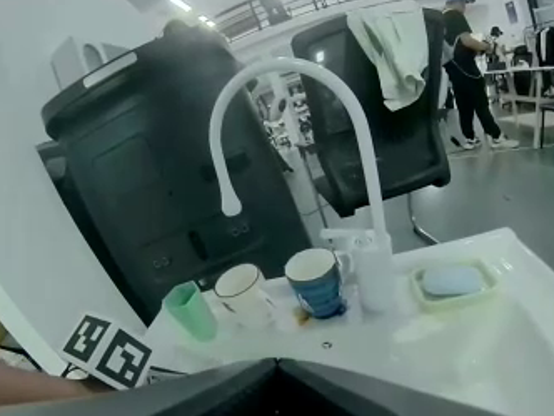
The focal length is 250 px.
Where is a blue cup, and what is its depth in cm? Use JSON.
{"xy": [312, 271], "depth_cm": 34.1}
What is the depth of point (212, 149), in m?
0.326
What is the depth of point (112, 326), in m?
0.237
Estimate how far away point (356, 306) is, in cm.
37.4
